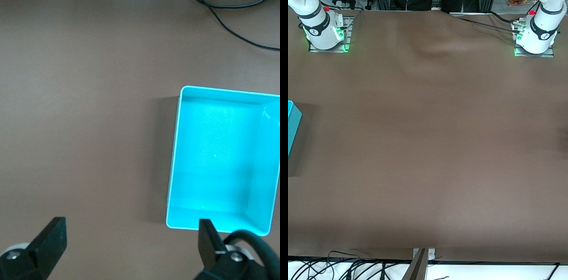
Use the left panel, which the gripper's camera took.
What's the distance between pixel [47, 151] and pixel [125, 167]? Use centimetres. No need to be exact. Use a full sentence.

Measured point to point, pixel [47, 151] and pixel [125, 167] are 21 cm apart.

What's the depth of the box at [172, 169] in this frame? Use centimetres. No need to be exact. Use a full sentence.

The depth of the box at [172, 169] is 50 cm.

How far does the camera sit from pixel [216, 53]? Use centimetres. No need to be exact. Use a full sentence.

From where the picture was taken, pixel [216, 53] is about 56 cm away.

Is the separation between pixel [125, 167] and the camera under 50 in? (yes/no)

Yes

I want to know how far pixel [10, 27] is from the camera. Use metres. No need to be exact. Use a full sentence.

The estimated depth of pixel [10, 27] from the camera is 0.58 m.

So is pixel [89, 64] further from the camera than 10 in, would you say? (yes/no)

Yes

